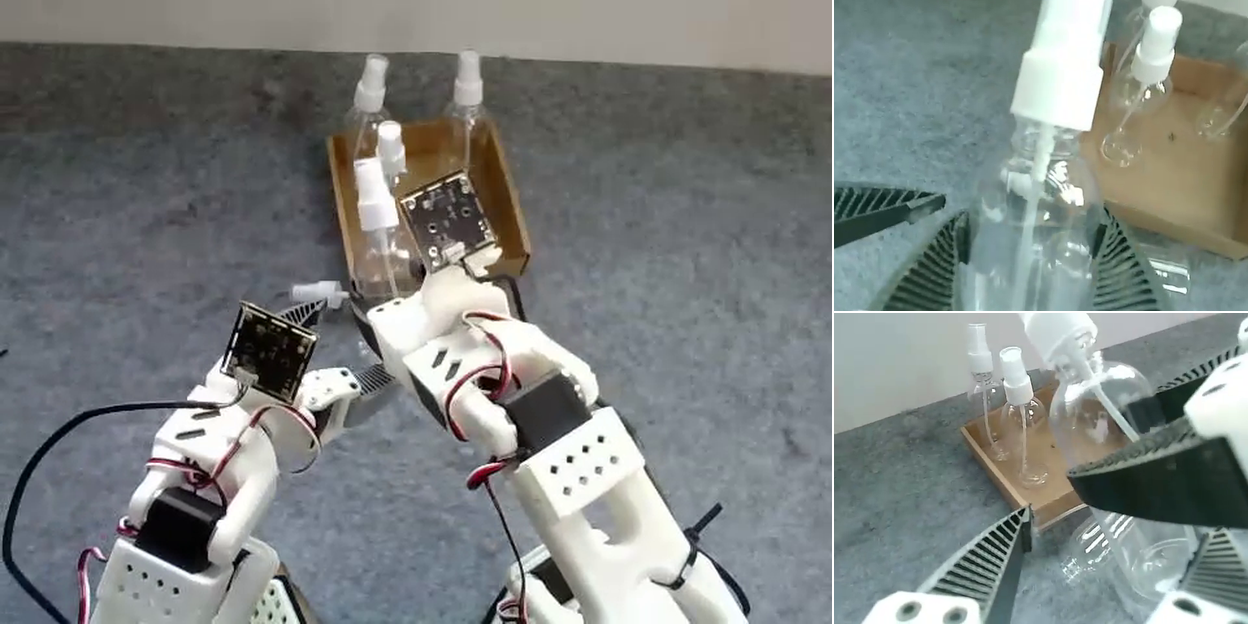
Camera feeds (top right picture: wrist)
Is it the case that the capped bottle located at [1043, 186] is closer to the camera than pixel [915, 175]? yes
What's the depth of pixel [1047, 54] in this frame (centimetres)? roughly 9.7 centimetres
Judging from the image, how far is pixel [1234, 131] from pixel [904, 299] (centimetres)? roughly 31.0 centimetres
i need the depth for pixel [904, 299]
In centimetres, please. roughly 7.9 centimetres
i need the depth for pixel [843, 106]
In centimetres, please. roughly 33.9 centimetres
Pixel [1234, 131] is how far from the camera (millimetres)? roughly 305 millimetres
